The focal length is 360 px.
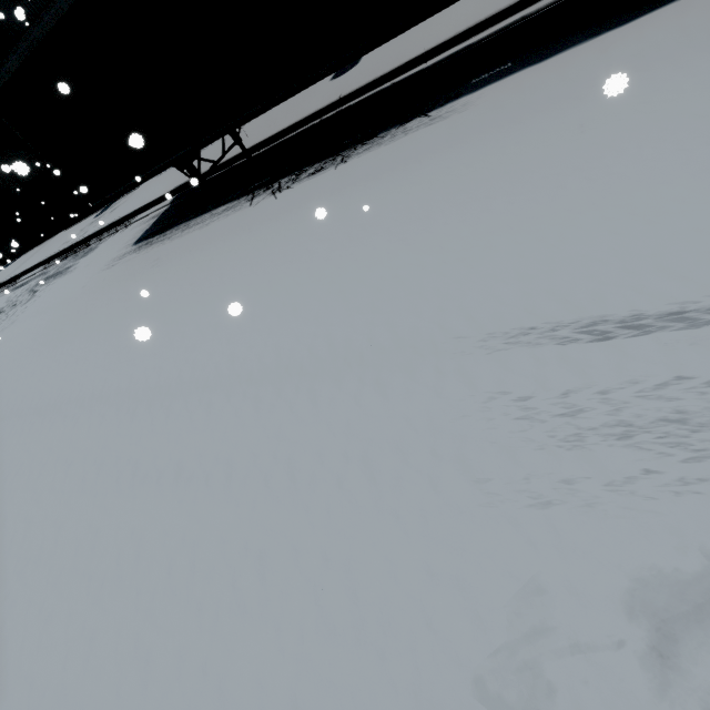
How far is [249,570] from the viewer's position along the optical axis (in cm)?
228

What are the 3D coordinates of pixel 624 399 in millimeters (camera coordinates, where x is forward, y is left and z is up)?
(1919, -1454, -243)

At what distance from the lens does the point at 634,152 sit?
123 inches

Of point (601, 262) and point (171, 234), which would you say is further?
point (171, 234)

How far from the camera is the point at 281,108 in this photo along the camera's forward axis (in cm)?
1225

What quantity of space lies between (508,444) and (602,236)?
1.83 m

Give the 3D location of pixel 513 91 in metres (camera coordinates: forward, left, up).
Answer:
(5.08, -2.26, 3.77)

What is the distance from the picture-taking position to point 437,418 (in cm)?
236

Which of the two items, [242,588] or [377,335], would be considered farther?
[377,335]

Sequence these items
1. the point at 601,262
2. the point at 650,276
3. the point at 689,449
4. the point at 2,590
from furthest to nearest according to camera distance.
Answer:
the point at 2,590 → the point at 601,262 → the point at 650,276 → the point at 689,449

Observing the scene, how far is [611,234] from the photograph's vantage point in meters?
2.65

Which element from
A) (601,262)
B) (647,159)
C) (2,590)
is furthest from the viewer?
(2,590)

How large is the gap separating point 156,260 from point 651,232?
8.79 m

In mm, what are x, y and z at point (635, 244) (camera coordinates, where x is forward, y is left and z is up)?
(2508, -1979, 780)

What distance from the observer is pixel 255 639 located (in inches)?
78.9

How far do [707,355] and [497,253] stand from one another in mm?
1632

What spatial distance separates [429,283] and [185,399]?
2.85m

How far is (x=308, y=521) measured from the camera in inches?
90.9

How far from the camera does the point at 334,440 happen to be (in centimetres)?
263

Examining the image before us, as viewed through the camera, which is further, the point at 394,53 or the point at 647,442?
the point at 394,53

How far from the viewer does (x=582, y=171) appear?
326 cm

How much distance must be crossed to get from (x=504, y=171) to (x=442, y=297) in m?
1.93

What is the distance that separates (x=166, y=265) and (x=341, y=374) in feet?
20.4
